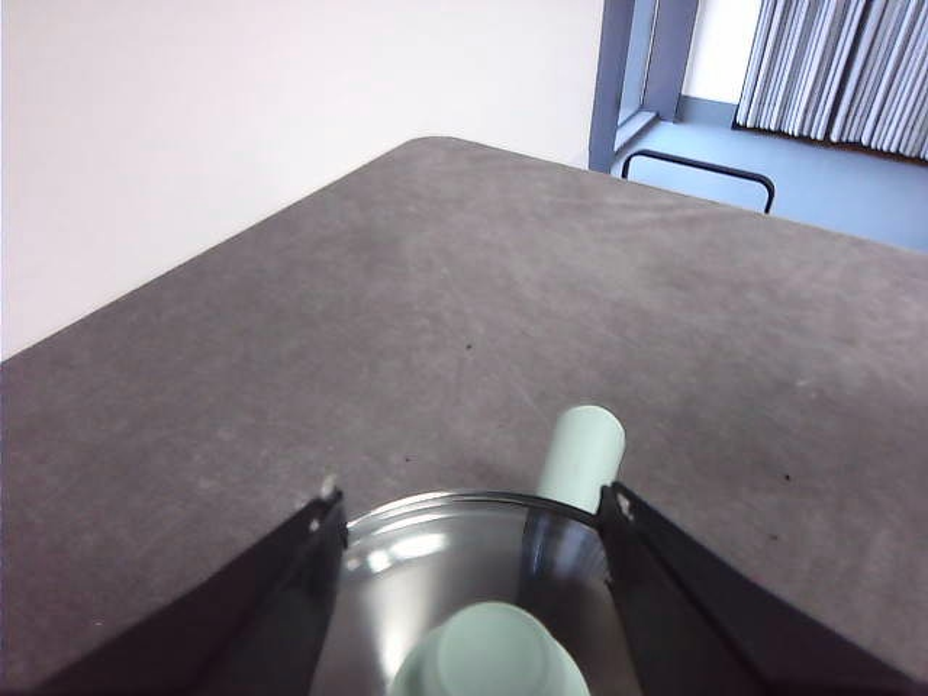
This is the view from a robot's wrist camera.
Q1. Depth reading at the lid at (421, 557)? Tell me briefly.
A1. Close to 23.6 centimeters.

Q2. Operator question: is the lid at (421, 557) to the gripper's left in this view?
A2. yes

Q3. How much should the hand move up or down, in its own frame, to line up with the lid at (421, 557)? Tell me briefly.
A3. The gripper should go 8.1 centimeters down.

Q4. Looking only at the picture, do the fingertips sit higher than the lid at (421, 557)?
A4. Yes.

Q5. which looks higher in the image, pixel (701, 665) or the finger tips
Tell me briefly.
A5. The finger tips are higher in the image.

